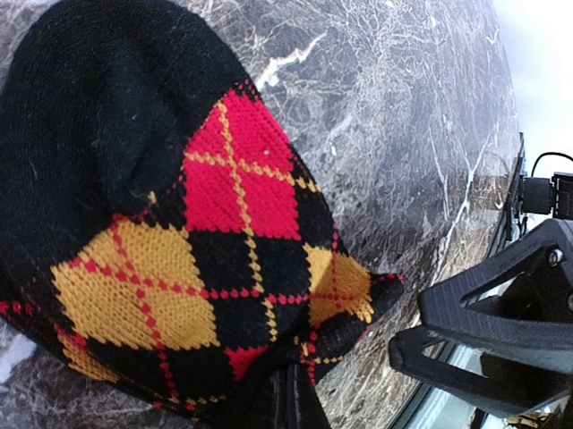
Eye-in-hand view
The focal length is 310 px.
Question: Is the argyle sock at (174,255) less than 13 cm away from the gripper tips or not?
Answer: Yes

